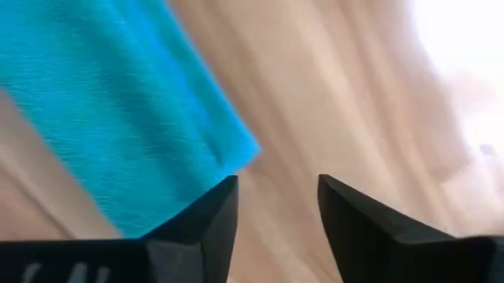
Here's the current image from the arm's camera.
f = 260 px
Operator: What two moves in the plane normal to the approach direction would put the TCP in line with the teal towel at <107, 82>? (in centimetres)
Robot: Left: 9.1 cm; up: 3.9 cm.
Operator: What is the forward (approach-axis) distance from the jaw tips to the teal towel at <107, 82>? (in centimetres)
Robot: 4.4 cm.
